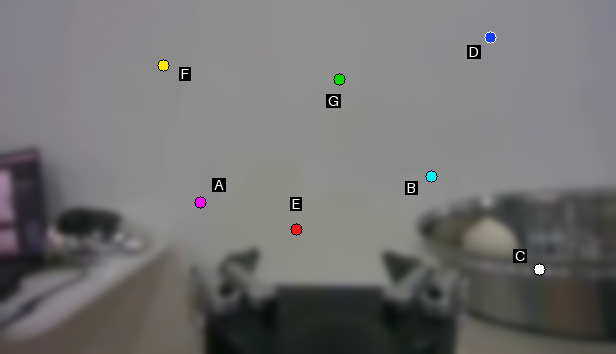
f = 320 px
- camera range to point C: 28 cm.
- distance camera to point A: 70 cm.
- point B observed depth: 66 cm.
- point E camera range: 69 cm.
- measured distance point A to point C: 61 cm.
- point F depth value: 67 cm.
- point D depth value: 62 cm.
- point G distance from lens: 65 cm.
